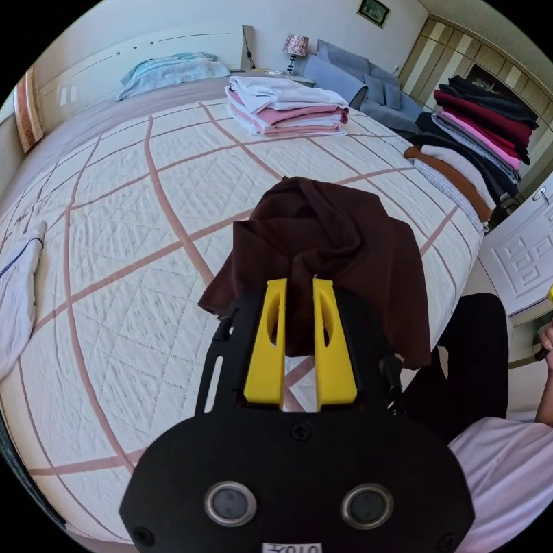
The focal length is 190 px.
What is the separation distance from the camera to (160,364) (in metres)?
0.164

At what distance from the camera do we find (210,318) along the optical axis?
192mm

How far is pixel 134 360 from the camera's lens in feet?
0.527

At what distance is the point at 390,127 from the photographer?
5.835ft

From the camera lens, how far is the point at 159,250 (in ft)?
0.743

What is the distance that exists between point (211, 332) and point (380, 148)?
735mm

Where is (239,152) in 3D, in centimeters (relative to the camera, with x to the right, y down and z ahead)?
(-8.2, -26.1, 35.6)

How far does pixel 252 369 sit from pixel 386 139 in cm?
92.4

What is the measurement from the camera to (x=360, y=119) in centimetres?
67.1

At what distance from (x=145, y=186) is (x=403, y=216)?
0.504 meters

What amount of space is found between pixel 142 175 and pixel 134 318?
287 millimetres

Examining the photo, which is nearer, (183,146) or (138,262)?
(138,262)

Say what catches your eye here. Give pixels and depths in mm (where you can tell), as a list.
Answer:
- quilted bed (133,223): 243 mm
- brown short sleeve (325,250)

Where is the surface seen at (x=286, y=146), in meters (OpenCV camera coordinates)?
(0.017, -0.309, 0.398)

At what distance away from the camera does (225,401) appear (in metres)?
0.058

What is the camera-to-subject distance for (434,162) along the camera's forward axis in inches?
17.50

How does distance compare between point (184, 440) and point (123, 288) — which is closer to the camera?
point (184, 440)

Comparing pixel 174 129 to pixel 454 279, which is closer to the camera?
pixel 454 279
